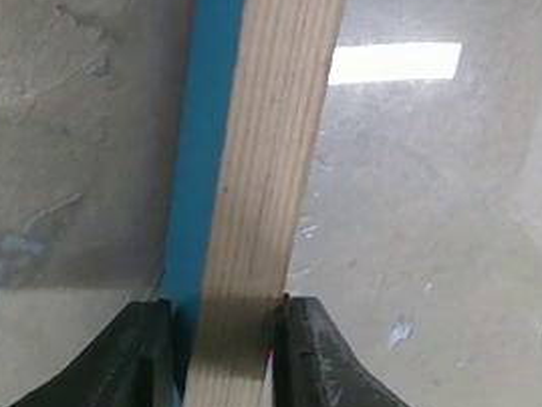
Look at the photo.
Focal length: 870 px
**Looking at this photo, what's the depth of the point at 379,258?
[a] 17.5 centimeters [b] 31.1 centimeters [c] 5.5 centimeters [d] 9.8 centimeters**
[a] 17.5 centimeters

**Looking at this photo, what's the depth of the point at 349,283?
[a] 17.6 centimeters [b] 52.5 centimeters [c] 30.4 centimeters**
[a] 17.6 centimeters

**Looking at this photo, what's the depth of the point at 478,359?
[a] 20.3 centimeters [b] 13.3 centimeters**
[a] 20.3 centimeters

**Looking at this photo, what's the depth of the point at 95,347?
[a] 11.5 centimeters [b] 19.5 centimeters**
[a] 11.5 centimeters

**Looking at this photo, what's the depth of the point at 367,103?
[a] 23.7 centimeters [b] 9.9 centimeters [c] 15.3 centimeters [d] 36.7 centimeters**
[c] 15.3 centimeters

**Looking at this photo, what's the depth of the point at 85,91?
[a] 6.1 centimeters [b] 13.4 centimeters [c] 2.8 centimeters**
[b] 13.4 centimeters

